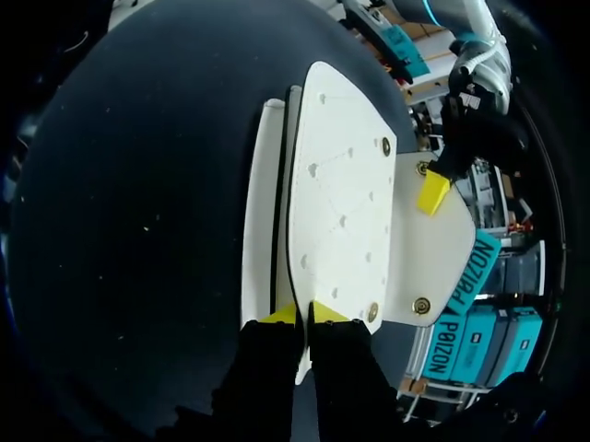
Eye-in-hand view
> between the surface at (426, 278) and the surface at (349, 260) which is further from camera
the surface at (426, 278)
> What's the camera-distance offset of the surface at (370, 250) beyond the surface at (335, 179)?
3.1 cm
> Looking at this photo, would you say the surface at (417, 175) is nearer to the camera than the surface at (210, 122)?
no
